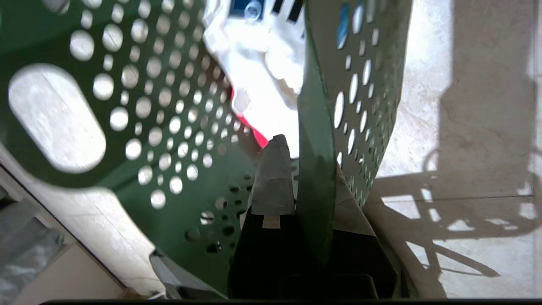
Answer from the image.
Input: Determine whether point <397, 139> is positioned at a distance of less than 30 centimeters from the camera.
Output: no
